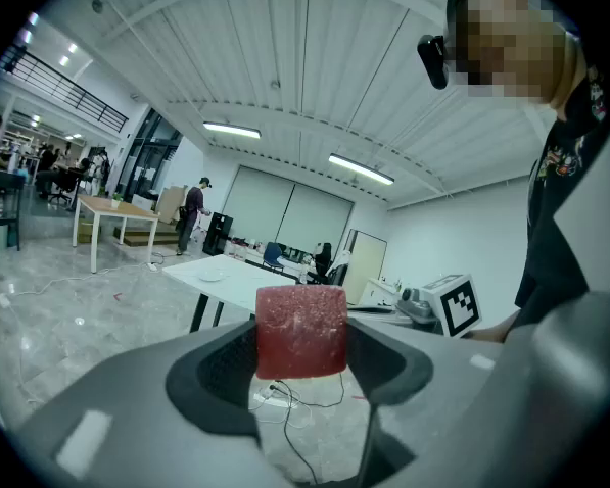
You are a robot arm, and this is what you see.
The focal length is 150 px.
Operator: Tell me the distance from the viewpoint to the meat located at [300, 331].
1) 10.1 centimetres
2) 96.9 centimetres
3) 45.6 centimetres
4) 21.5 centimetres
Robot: 1
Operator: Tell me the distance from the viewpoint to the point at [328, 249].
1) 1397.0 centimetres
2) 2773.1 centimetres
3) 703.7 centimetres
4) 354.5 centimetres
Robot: 4
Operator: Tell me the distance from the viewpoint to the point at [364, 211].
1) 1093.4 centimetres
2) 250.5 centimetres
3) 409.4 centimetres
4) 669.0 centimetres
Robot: 3
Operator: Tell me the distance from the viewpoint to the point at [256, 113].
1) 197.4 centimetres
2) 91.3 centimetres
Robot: 1
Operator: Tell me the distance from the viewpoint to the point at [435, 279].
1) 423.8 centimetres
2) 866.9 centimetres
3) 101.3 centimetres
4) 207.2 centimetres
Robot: 4
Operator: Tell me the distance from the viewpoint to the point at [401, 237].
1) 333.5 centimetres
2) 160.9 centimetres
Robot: 1
